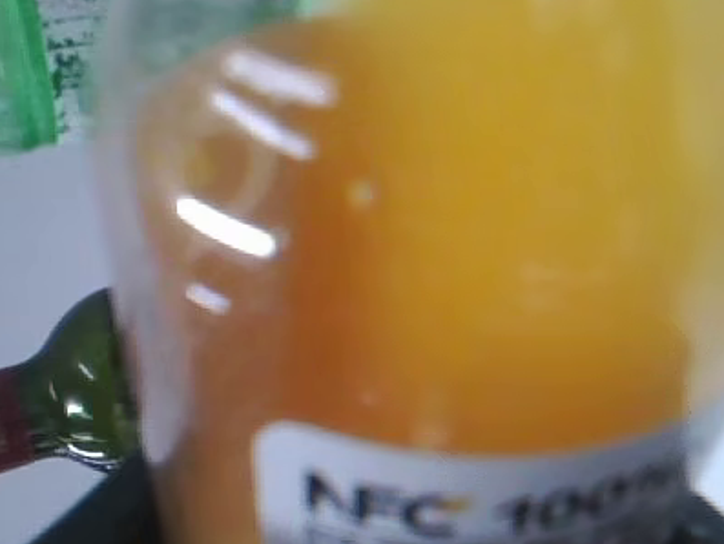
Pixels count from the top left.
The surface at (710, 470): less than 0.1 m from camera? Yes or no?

no

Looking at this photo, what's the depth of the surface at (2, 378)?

0.287 m

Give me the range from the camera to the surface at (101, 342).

0.294 m

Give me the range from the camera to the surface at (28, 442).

0.283 m

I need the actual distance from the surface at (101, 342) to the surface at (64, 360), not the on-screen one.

0.013 m

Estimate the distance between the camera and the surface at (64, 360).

0.293 m

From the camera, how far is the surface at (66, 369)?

0.292 m

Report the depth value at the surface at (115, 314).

0.291 m

